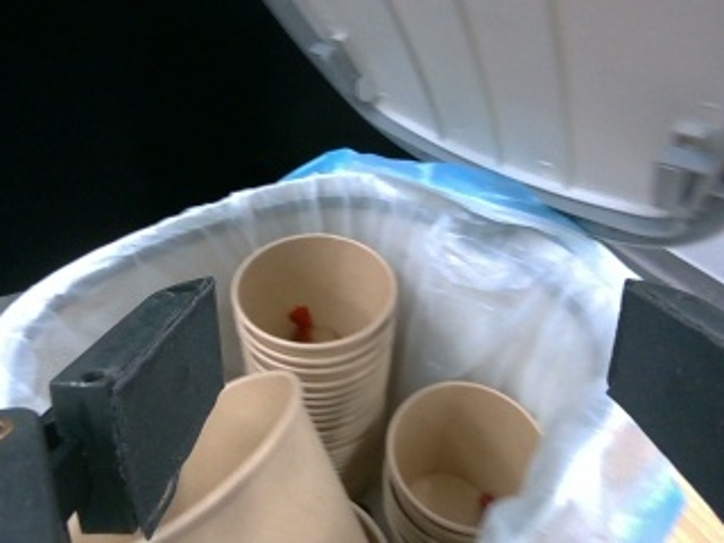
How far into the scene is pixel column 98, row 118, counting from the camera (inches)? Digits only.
22.8
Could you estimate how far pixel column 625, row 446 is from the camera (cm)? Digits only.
14.1
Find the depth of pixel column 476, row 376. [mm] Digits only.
245
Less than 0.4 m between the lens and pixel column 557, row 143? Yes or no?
Yes
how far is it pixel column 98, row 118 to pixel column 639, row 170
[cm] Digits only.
60.2
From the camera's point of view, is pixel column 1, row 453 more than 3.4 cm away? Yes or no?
Yes
